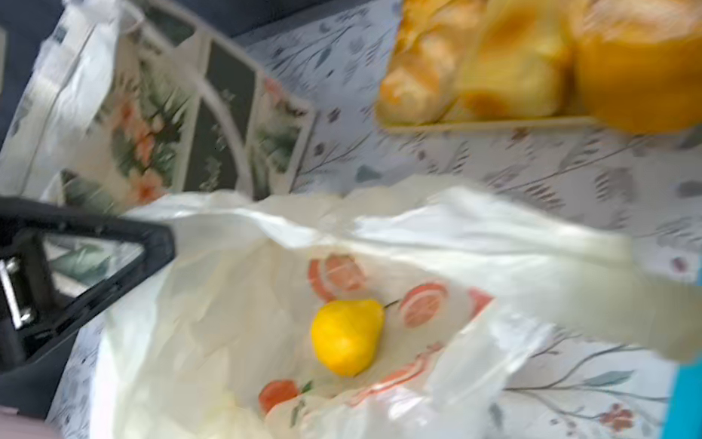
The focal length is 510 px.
**I need to know: is the small yellow fruit seen at [345, 337] nearer the camera than point [398, 60] is? Answer yes or no.**
Yes

**Which object has the greater depth, point [183, 75] or point [111, 383]?**
Point [183, 75]

**How far is point [570, 10] from me, looking through this camera? [m]**
About 0.361 m

**how about point [665, 155], is it farther than 0.6 m from the camera
Answer yes or no.**
No

**How far away from the viewer does point [550, 143] sit? [m]**
About 0.434 m

**distance from the small yellow fruit seen at [345, 337] to point [398, 60]? [m]**
About 0.259 m

**From the camera, how far is point [49, 103]? [m]**
About 0.531 m

**Point [550, 143] to point [111, 383], how far? [m]**
About 0.361 m

